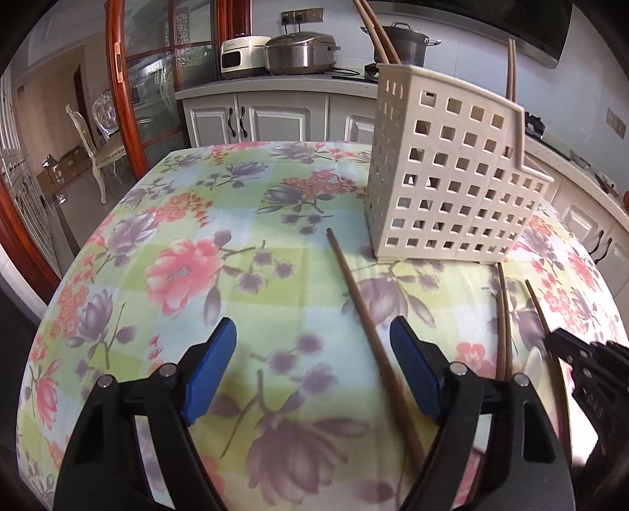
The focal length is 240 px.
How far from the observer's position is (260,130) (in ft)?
2.659

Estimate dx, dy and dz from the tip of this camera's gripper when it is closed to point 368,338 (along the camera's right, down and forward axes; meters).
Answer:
(0.036, 0.018, 0.020)

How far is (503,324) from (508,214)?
0.298 feet

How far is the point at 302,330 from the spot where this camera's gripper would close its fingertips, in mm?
29

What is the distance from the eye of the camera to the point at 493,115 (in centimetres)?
9.7

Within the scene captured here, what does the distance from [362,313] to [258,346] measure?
0.073 m

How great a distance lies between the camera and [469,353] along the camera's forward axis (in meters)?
0.138

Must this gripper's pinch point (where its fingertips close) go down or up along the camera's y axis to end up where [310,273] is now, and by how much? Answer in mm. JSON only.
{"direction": "up", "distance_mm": 23}

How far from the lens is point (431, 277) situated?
7.38 inches

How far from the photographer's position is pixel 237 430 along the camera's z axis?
108 mm

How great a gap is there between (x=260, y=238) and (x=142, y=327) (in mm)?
130

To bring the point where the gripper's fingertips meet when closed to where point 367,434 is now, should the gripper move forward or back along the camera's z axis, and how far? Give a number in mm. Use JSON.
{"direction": "back", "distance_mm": 22}

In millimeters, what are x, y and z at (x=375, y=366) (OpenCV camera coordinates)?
(39, 67, 138)

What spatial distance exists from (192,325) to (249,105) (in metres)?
0.871

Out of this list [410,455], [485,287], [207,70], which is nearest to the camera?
[410,455]

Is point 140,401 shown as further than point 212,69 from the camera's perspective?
No

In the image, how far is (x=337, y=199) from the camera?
0.264m

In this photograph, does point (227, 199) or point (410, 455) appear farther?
point (227, 199)

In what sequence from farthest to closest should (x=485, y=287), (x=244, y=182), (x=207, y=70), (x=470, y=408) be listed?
1. (x=207, y=70)
2. (x=244, y=182)
3. (x=485, y=287)
4. (x=470, y=408)

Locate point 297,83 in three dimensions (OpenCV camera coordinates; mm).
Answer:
(-47, -537, 601)

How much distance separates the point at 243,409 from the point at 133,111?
1.290 metres

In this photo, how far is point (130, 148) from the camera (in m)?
0.836

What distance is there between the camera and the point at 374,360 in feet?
0.461

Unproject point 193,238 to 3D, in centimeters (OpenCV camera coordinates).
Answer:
(-11.7, -2.0, 21.7)

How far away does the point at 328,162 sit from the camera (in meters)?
0.333

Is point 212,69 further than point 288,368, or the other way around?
point 212,69

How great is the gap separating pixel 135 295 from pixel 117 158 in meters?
2.343
